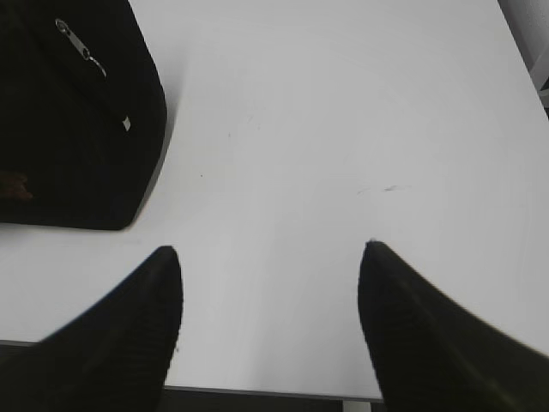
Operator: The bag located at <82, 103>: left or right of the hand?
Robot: left
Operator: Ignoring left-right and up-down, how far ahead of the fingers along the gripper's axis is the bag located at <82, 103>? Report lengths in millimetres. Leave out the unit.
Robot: 222
